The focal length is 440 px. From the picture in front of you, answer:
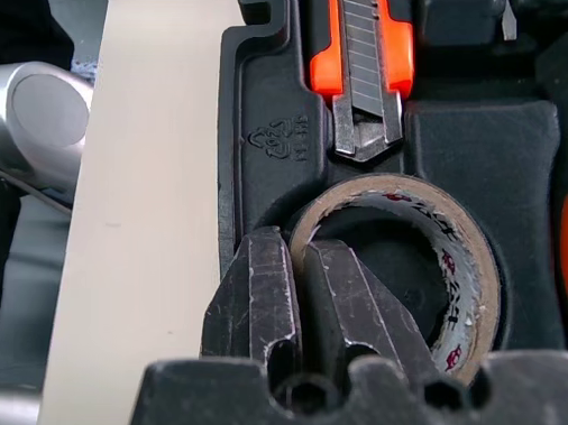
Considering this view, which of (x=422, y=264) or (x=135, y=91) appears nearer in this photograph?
(x=422, y=264)

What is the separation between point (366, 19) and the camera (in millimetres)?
133

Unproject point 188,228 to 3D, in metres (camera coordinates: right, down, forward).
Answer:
(-0.029, 0.005, 0.133)

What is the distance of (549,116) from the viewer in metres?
0.12

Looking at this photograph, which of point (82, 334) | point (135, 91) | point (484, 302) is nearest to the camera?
point (484, 302)

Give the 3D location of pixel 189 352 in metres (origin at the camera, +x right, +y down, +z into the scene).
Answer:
(-0.026, 0.039, 0.120)

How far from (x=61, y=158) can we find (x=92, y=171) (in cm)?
19.5

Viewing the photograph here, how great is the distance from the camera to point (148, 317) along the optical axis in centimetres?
12.3

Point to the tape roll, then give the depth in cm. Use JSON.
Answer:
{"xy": [468, 262], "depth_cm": 10.2}

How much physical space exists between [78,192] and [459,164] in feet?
0.38

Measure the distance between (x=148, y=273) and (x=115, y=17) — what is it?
0.334 ft

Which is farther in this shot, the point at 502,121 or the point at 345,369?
the point at 502,121

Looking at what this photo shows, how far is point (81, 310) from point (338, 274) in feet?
0.28

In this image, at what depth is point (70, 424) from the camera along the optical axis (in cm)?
11.4

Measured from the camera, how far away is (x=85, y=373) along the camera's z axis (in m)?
0.12

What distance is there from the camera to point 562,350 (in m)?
0.10

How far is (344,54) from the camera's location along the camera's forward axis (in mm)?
129

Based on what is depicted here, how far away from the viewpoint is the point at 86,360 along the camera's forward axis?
120 mm
